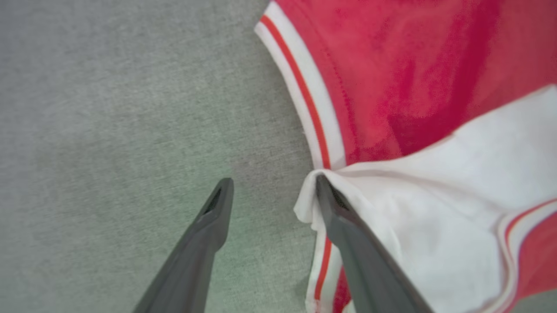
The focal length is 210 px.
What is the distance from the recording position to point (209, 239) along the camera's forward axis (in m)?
0.072

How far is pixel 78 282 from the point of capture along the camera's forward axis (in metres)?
0.126

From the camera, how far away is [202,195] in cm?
11.7

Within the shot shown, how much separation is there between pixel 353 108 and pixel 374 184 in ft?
0.123

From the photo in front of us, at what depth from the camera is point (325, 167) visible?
108mm

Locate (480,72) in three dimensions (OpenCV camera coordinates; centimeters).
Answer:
(10.0, -3.8, 10.1)

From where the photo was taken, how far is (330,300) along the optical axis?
11.5 cm

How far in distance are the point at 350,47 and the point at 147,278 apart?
0.169 meters

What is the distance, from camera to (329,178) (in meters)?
0.098

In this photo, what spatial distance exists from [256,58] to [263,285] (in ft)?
0.408

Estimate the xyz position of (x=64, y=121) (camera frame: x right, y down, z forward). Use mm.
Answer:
(-127, -16, 122)

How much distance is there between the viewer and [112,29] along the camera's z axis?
0.387 feet

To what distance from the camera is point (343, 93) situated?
0.342 feet

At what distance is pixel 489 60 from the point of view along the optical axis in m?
0.099

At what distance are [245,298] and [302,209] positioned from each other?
0.208 ft

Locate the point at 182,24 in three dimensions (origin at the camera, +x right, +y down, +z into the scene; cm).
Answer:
(-5.2, -6.8, 11.4)

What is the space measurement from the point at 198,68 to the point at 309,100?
62 millimetres

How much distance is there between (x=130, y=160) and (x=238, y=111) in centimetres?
6.7
